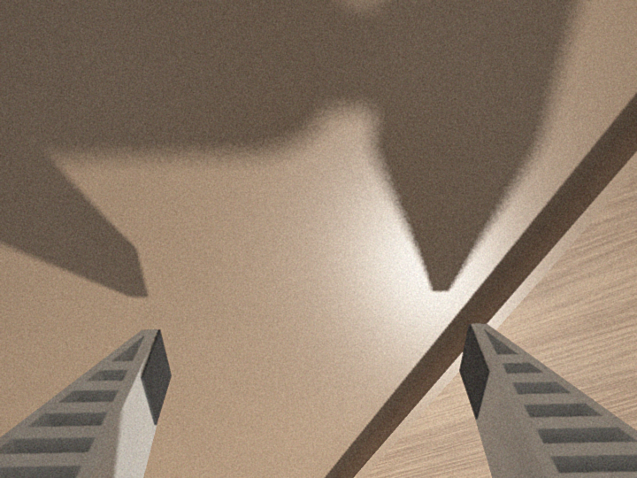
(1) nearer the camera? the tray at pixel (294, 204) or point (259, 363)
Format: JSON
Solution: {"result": "tray at pixel (294, 204)"}
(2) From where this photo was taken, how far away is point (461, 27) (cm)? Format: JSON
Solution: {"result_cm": 10.7}
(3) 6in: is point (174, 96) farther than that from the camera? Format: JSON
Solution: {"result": false}
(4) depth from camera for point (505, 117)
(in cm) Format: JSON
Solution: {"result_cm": 11.8}
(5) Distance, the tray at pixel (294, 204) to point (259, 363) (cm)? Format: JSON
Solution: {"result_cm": 6.2}
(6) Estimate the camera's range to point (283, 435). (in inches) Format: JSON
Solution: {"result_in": 7.3}
